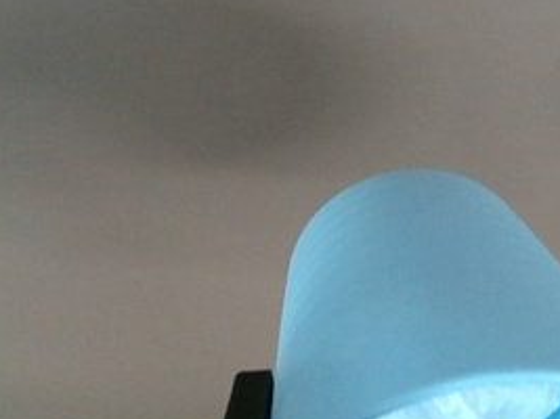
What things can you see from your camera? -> I can see a light blue cup-like object, a small black piece at the bottom edge and a greyish-brown background.
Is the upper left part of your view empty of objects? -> Yes, it's empty.
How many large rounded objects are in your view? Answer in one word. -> One
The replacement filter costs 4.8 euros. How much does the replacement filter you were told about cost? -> The replacement filter costs 4.8 euros.
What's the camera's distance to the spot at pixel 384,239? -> Approximately 0.158 metres
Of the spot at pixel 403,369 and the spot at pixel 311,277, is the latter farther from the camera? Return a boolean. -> True
